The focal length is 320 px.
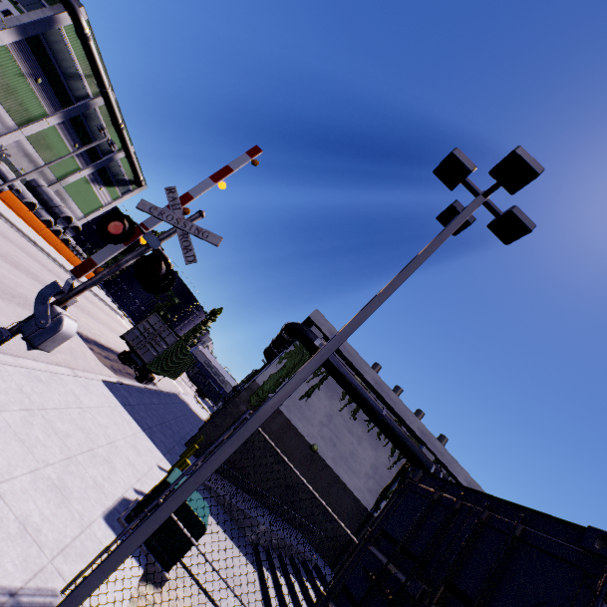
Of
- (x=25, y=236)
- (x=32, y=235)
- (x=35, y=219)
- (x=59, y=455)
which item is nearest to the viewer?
(x=59, y=455)

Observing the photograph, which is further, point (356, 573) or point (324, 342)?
point (324, 342)

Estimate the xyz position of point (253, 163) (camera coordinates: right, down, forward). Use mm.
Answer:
(-1278, -3575, 8101)

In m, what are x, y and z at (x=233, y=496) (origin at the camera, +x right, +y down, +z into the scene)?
(-3.12, 8.64, 14.32)

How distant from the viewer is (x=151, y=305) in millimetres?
62440

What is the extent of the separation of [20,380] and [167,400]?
59.4 ft

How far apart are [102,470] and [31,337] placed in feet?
11.3

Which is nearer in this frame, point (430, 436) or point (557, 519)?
point (557, 519)

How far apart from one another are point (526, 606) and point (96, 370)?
15768mm

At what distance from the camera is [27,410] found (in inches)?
246

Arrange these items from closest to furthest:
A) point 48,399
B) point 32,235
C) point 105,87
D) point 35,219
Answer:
point 48,399, point 32,235, point 35,219, point 105,87

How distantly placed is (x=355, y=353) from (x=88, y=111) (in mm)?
38576

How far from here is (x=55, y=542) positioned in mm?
4414

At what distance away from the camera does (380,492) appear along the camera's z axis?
18974mm

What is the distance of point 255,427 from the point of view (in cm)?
468

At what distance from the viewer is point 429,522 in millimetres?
3509

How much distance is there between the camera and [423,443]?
19689 mm

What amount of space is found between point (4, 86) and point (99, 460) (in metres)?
36.9

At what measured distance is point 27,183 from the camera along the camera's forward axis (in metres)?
34.2

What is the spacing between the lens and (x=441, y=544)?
3159 millimetres

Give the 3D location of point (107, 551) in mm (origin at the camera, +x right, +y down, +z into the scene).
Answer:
(-2543, 3213, 4131)

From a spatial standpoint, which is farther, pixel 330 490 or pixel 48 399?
pixel 330 490

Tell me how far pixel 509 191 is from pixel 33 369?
1170cm
